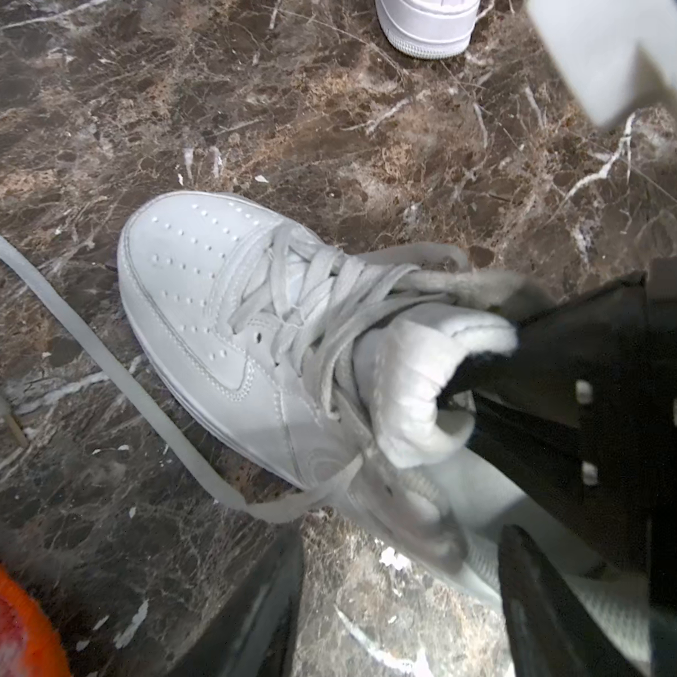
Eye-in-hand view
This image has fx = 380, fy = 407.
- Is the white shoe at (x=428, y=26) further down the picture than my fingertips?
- no
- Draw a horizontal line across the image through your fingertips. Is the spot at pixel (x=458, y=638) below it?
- yes
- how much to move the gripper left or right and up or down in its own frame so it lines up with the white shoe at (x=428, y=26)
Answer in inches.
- right by 1.0 in and up by 5.8 in
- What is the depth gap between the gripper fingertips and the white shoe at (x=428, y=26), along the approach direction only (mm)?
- around 286 mm
